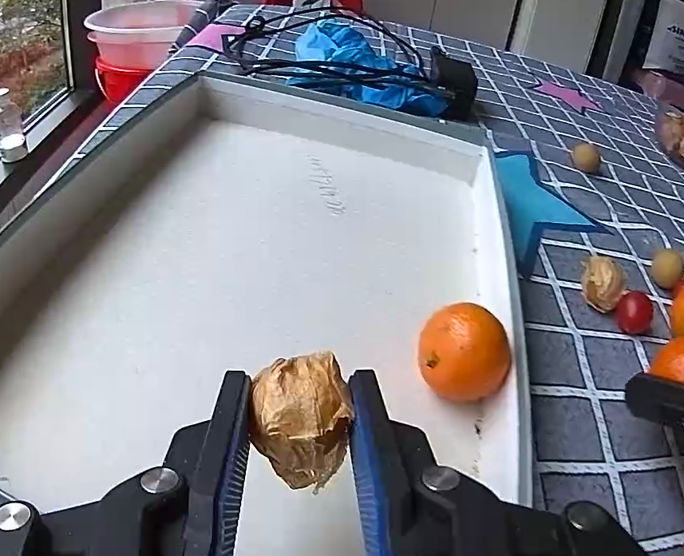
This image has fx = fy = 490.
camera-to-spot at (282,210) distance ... 26.1cm.
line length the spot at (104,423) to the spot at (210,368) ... 4.6cm.
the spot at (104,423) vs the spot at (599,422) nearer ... The spot at (104,423).
